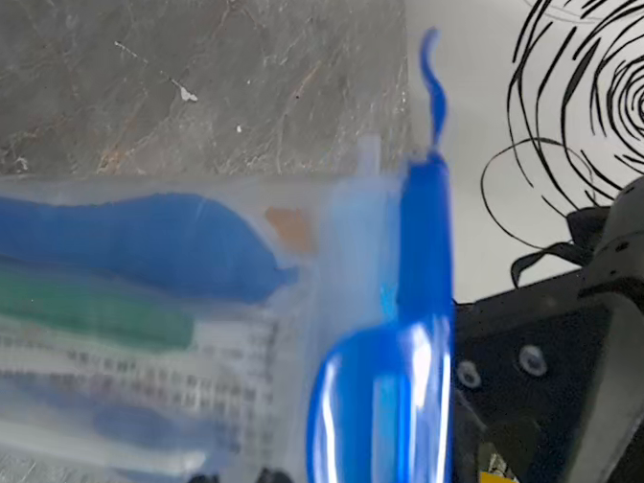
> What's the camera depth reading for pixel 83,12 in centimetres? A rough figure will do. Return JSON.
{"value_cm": 24}
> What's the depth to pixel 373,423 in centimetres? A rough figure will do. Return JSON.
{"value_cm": 11}
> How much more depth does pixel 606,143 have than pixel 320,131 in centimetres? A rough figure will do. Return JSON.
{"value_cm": 23}
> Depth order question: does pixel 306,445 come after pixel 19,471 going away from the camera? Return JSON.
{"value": false}
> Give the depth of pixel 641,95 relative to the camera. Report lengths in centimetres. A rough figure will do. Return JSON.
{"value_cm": 67}
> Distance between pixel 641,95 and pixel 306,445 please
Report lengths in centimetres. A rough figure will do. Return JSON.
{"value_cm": 66}
